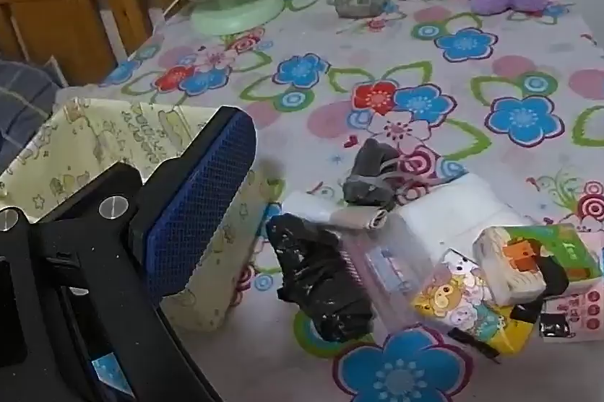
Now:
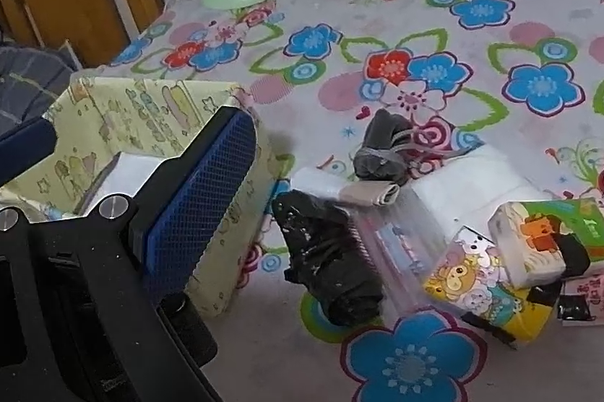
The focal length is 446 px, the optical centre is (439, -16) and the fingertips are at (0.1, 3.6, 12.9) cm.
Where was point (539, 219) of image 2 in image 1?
[521, 242]
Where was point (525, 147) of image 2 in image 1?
[507, 176]
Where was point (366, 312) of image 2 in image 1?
[357, 329]
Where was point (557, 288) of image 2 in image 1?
[538, 306]
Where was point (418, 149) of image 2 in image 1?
[405, 177]
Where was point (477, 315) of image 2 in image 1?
[463, 330]
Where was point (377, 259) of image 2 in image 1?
[367, 280]
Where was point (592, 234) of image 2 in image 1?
[570, 256]
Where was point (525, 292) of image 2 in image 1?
[508, 310]
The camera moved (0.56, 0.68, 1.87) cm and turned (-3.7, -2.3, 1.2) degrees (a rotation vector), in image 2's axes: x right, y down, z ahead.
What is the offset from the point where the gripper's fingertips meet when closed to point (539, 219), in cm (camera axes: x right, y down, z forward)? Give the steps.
Match in image 1: (521, 242)
Lens distortion: too large to triangulate
Depth ~ 23.2 cm
Right of the camera ~ 5.9 cm
Down from the camera ~ 13.9 cm
Offset = (right, down, depth) - fingertips = (5.9, 13.9, 23.2) - (0.1, 3.6, 12.9) = (5.8, 10.3, 10.3) cm
Would the fingertips close on that exact spot? no
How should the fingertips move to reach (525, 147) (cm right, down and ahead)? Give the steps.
Match in image 1: (507, 176)
Lens distortion: too large to triangulate
Depth ~ 35.1 cm
Right of the camera ~ 7.2 cm
Down from the camera ~ 13.7 cm
Offset = (right, down, depth) - fingertips = (7.2, 13.7, 35.1) - (0.1, 3.6, 12.9) = (7.1, 10.1, 22.2) cm
Would the fingertips close on that exact spot? no
